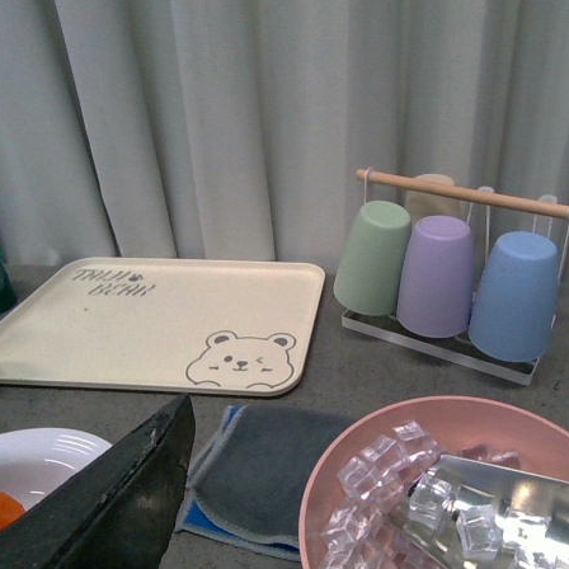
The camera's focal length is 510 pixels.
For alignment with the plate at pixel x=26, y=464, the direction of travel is left.
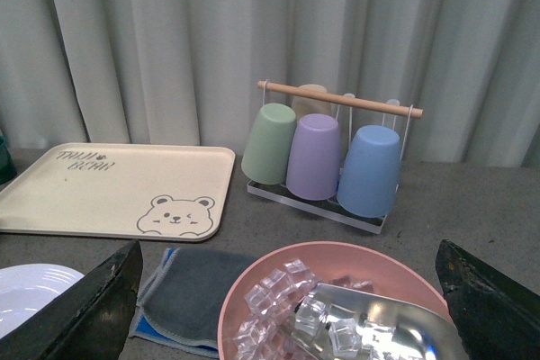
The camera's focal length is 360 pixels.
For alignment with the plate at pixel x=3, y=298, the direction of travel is left.
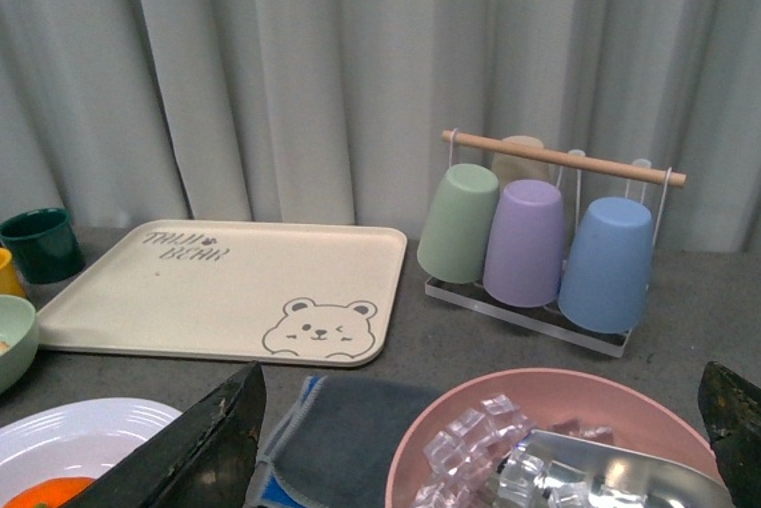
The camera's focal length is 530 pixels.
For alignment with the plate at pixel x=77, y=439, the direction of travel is left.
